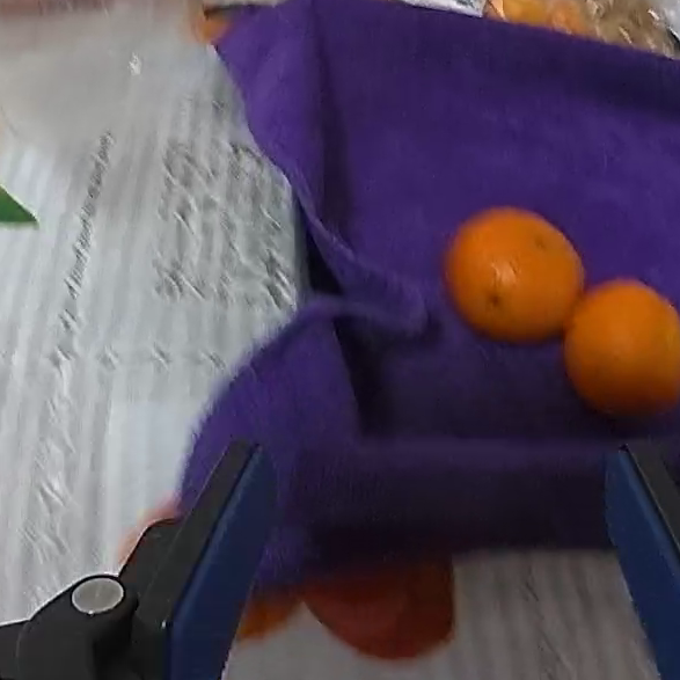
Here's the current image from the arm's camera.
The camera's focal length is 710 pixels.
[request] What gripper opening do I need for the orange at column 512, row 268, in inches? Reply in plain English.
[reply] From the image, the width of the orange at column 512, row 268 is estimated at 1.6 in.
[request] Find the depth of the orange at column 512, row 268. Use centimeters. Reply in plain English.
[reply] From the viewpoint of this photo, the orange at column 512, row 268 is 20.1 cm away.
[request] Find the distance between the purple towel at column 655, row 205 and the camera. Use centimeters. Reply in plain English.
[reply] The purple towel at column 655, row 205 has a depth from the camera of 29.2 cm.
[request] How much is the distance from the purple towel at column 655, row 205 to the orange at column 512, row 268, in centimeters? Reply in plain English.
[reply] The Euclidean distance from the purple towel at column 655, row 205 to the orange at column 512, row 268 measures 11.8 cm.
